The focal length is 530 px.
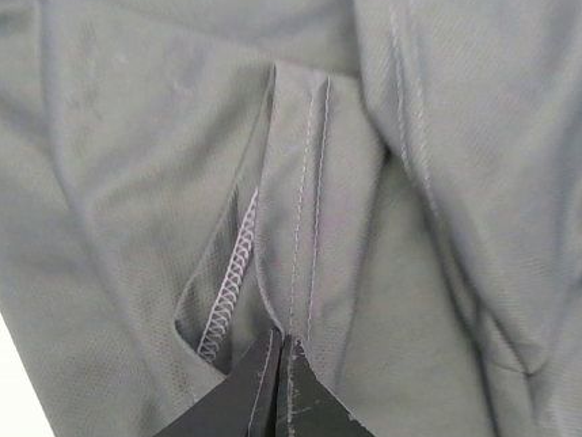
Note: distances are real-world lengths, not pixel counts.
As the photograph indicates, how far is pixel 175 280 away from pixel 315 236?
0.048 m

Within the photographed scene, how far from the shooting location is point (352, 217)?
0.172 meters

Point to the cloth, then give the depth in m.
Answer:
(140,132), 0.178 m

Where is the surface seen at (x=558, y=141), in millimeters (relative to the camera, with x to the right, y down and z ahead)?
(84, -24, 165)

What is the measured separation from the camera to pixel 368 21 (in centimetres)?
16.9

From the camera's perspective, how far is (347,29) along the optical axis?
0.600ft

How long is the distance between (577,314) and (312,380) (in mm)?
115

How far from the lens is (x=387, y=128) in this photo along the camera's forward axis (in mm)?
169

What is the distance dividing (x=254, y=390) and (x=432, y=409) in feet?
0.324

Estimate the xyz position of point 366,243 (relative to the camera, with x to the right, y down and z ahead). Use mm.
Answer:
(25, 9, 176)

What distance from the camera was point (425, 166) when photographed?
164mm

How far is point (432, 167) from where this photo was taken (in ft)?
0.537

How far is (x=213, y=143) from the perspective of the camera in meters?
0.179

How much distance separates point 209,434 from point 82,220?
117 mm

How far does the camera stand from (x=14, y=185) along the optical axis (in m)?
0.182
